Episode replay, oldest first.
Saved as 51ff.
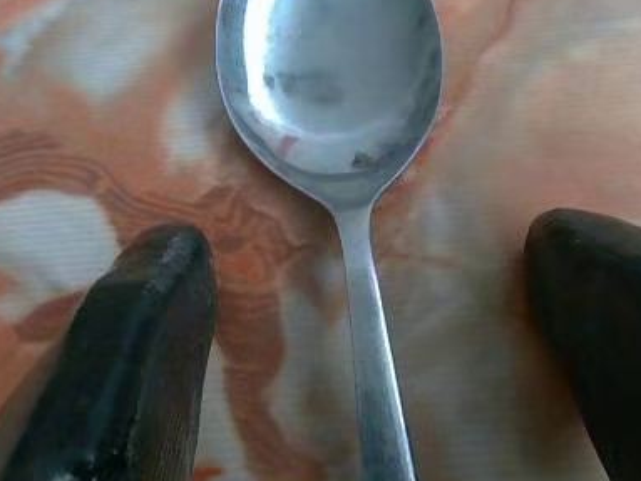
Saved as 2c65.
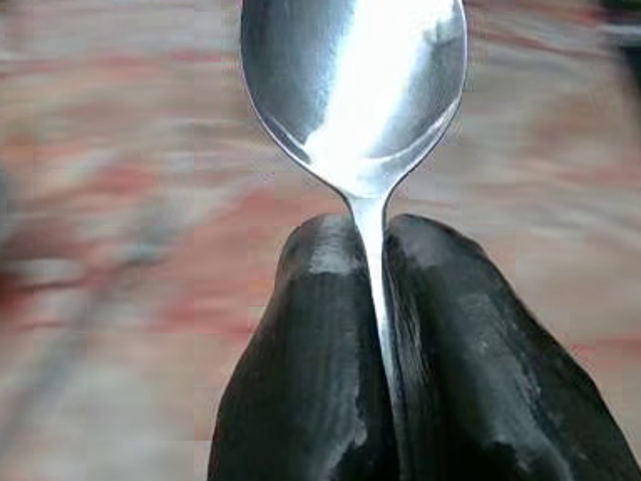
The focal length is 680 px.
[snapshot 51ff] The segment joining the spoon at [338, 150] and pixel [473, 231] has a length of 2.7 centimetres.
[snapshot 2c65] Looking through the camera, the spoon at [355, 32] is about 11.6 centimetres away.
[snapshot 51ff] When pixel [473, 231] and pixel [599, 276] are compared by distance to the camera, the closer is pixel [599, 276].
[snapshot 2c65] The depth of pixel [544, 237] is 37.2 centimetres.
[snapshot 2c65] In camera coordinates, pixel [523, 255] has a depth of 35.9 centimetres.
